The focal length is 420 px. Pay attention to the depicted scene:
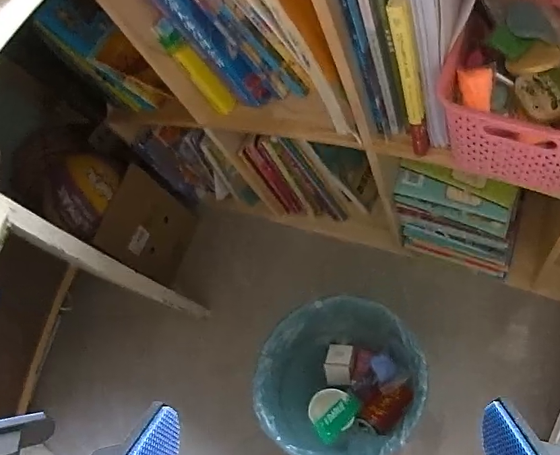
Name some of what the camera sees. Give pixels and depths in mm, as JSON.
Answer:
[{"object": "pink basket", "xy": [519, 153], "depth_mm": 386}, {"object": "white carton", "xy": [338, 362], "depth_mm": 680}, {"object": "teal plastic bag", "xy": [284, 342], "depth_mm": 589}]

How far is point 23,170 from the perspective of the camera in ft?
2.80

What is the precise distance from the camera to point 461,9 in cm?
31.9

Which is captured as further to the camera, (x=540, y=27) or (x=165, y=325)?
(x=165, y=325)

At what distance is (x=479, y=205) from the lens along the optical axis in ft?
1.94

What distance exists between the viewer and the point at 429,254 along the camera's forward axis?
0.78 metres

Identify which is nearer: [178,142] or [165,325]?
[178,142]

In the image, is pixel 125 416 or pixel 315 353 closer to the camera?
pixel 315 353

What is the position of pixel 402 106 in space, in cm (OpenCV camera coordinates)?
(14.4, -15.0, 47.2)

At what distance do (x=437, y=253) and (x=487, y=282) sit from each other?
12.5 centimetres

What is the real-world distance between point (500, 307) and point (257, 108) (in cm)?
58.8

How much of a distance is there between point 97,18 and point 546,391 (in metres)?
1.07

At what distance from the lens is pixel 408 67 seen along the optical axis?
37.6cm

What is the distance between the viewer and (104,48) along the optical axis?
0.63 m

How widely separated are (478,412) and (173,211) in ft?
2.62

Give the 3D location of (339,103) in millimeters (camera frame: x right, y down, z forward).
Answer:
(66, -146, 465)

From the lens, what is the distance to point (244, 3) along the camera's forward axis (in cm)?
49.0

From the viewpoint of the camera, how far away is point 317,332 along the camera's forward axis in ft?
2.09
